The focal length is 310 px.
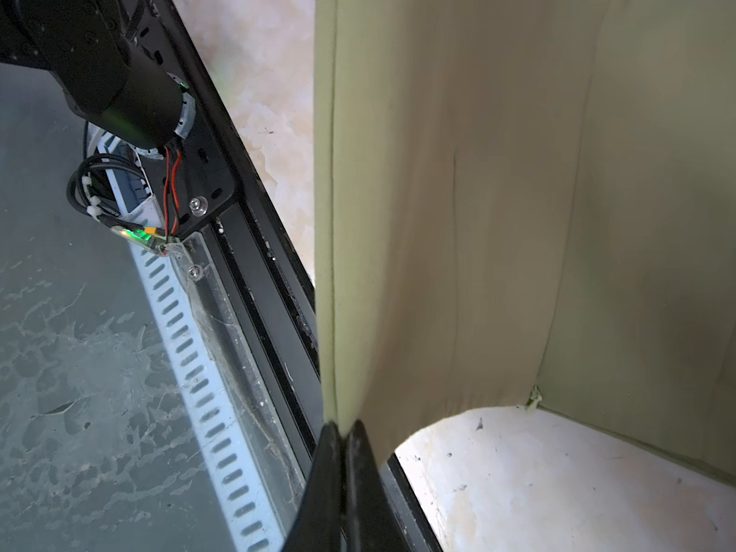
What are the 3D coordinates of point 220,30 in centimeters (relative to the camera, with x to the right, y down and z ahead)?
(-13.5, -21.1, 26.4)

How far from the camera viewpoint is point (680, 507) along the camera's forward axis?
0.587 ft

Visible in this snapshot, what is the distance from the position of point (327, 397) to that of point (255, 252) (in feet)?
0.56

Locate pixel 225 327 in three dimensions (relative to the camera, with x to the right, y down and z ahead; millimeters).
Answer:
(-112, 37, 234)

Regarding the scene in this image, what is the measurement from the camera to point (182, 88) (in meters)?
0.24

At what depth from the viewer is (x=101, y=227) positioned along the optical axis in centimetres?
26.9

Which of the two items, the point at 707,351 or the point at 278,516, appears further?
the point at 278,516

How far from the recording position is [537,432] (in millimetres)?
193

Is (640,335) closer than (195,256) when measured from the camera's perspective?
Yes

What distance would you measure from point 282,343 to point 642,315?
0.721ft

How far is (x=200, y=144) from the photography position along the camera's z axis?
0.800 feet

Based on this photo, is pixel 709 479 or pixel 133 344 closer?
pixel 709 479

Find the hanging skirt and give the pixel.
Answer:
(464, 215)

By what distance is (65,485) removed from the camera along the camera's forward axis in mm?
254

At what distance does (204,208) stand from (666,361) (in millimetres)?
310

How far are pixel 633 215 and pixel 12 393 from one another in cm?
52.0

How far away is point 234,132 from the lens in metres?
0.25

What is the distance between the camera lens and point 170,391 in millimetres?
240
